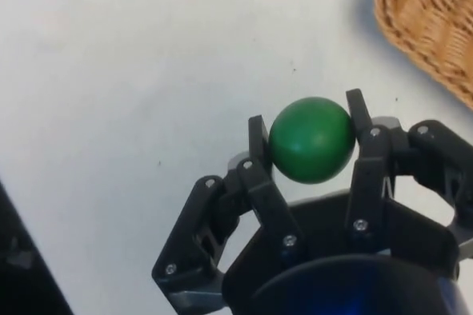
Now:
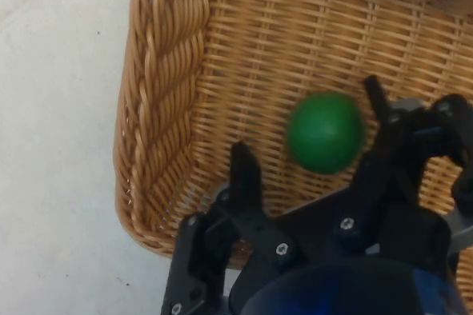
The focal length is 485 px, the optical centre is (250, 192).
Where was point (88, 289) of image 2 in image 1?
[262, 61]
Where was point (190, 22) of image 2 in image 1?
out of view
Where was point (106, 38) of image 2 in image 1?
out of view
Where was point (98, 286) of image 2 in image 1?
[272, 61]
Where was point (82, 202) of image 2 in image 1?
out of view
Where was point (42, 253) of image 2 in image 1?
[250, 11]
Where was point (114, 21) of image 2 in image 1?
out of view
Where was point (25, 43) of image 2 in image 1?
out of view
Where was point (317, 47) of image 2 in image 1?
out of view
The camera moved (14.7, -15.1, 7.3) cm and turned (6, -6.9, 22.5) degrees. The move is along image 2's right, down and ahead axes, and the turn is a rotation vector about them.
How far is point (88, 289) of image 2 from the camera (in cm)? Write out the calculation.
In image 1: (262, 61)
Lens distortion: small
Corrected for the turn = (262, 61) rotated by (-6, 6.9, -22.5) degrees = (278, 107)
Disparity in x = 278 - 88 = 190 px
Pixels from centre = 278 - 250 = 28 px
Depth = (focal length * move right - pixels from centre * move ahead) / disparity = (485 * 14.7 - 28 * 7.3) / 190 = (7129.5 - 204.4) / 190 = 6925.1 / 190 = 36.4 cm
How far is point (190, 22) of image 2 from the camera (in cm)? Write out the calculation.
In image 1: out of view, so can't triangulate
Depth by eye ≈ 24.8 cm
